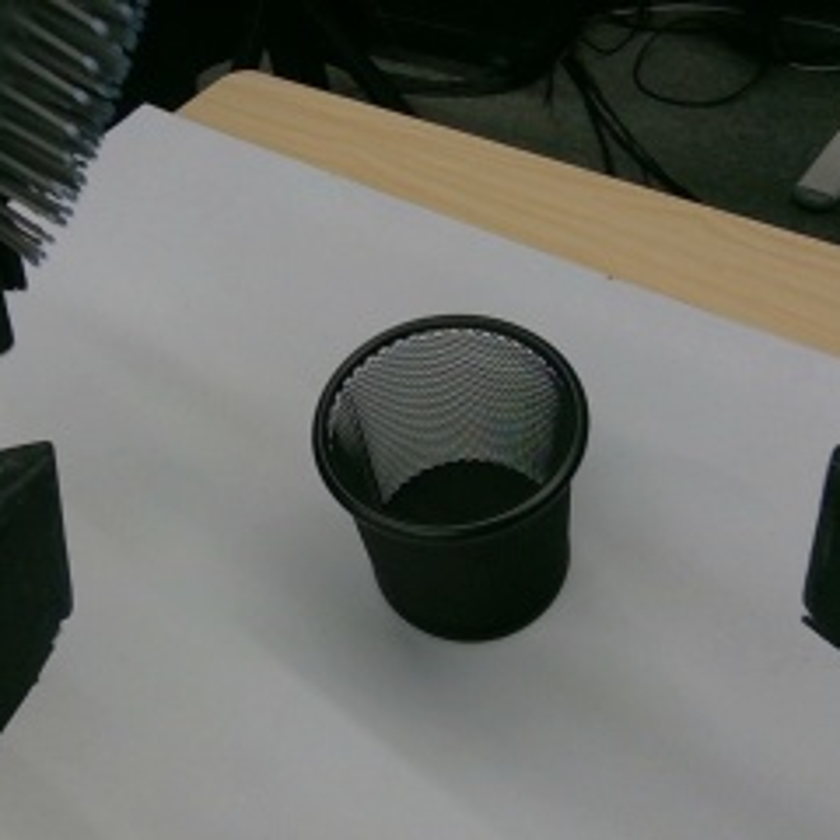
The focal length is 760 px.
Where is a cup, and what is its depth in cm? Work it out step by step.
Pixel: (453, 411)
Edges: (399, 326), (541, 611)
Span in pixels = sqrt((541 - 399)^2 + (611 - 326)^2) = 318 px
Actual span ≈ 12.3 cm
Distance from the camera = focal length * actual span / span in pixels = 760 * 12.3 / 318 = 29.4 cm
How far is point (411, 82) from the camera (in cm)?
169.8
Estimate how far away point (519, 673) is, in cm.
29.2
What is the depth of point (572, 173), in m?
0.494
